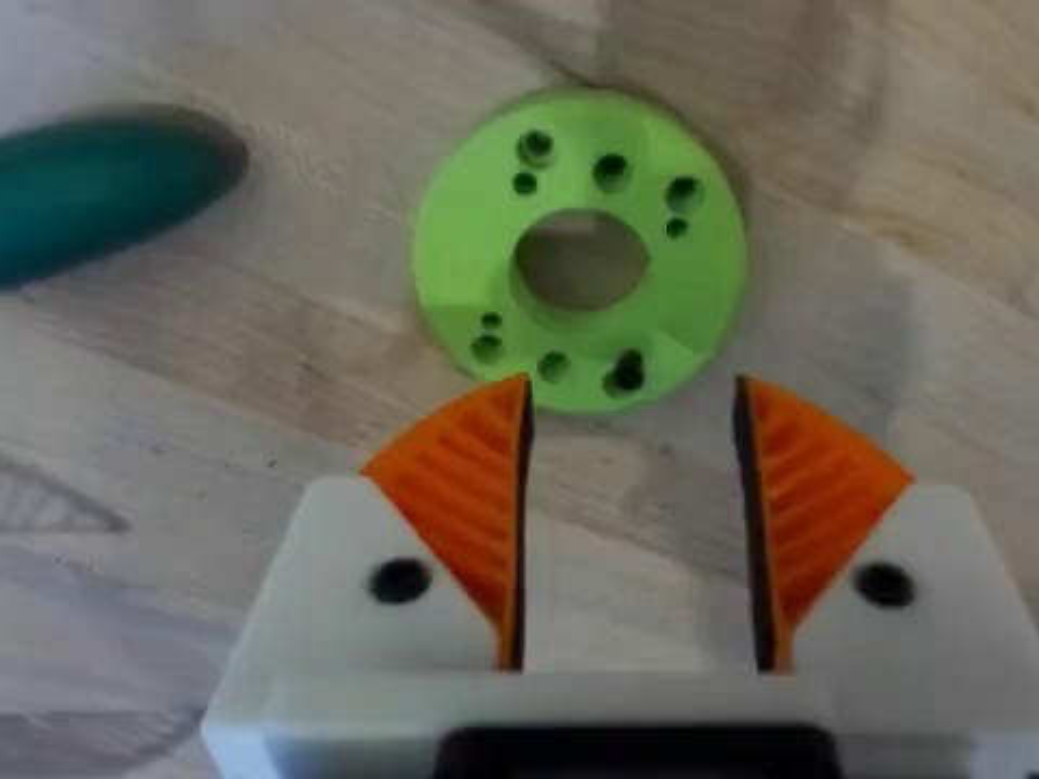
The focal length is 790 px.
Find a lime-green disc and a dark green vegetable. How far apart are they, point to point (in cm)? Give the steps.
Lime-green disc: pixel (451, 239), depth ~ 20.4 cm
Dark green vegetable: pixel (72, 195), depth ~ 18.5 cm
Offset across the image ~ 8.5 cm
Depth offset = 20.4 - 18.5 = 1.9 cm
Distance = sqrt(offset across the image**2 + depth offset**2) = sqrt(8.5**2 + 1.9**2) = 8.7 cm
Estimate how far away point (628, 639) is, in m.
0.312
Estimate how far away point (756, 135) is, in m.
0.213
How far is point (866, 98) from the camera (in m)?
0.210
